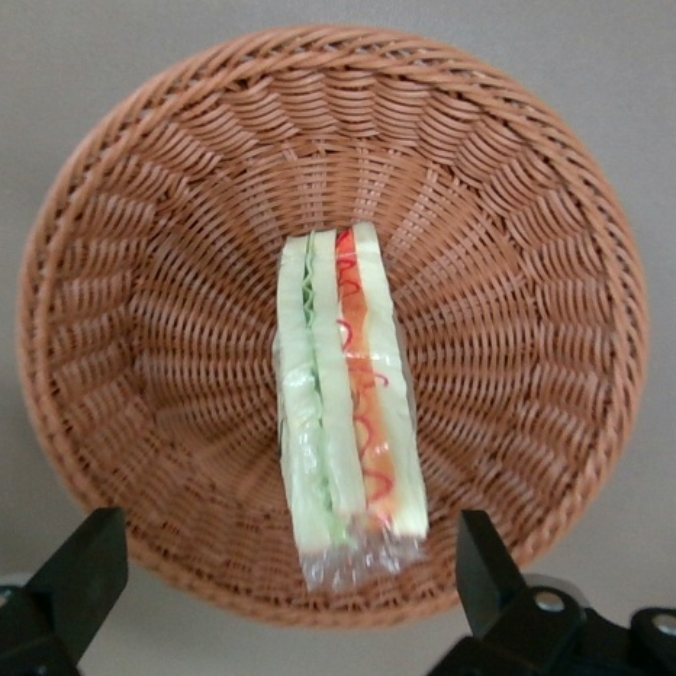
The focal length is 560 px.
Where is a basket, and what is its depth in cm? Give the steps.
Position in the image: (273, 135)
Opposite edges: (62, 479), (599, 173)
Apparent span = sqrt((599 - 62)^2 + (479 - 173)^2) = 618 px
True span ≈ 28.6 cm
Distance from the camera = focal length * true span / apparent span = 560 * 28.6 / 618 = 25.9 cm
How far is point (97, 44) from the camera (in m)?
0.28
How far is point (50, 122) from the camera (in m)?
0.29
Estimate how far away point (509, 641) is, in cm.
9.2
